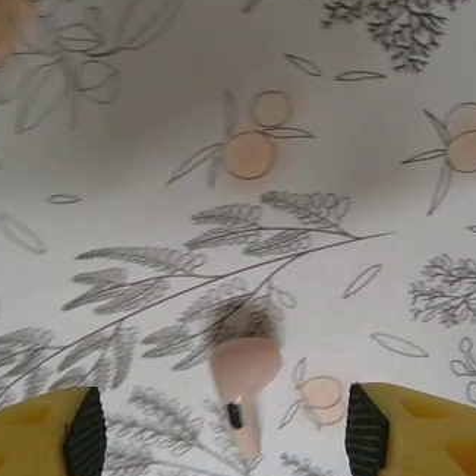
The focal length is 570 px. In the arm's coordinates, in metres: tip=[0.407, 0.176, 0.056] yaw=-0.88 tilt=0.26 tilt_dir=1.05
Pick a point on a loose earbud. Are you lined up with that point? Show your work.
Loose earbud: pixel (245, 372)
Spot straight below the gripper: (240, 311)
Error right in the image ≈ 0.001 m
Error up in the image ≈ -0.013 m
Image right, in the arm's axes = (cos(yaw), sin(yaw)) = (cos(-0.88), sin(-0.88)) = (0.637, -0.771)
Image up, in the arm's axes = (-sin(yaw), cos(yaw)) = (0.771, 0.637)
Move = error right × image right + error up × image up = 0.001 × (0.637, -0.771) + (-0.013) × (0.771, 0.637) = (-0.009, -0.009) m
New position = tip + move = (0.407, 0.176) + (-0.009, -0.009) = (0.398, 0.167) m
Length of the move = √((-0.009)² + (-0.009)²) = 0.013 m
Lined up (within 0.02 m)? 0.013 < 0.02, so yes
